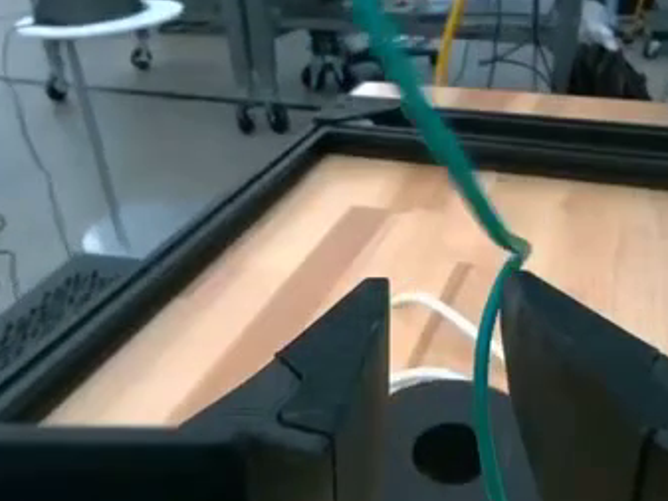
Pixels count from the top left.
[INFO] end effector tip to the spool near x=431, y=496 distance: 11.6 cm.
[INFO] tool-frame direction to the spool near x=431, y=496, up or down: Down.
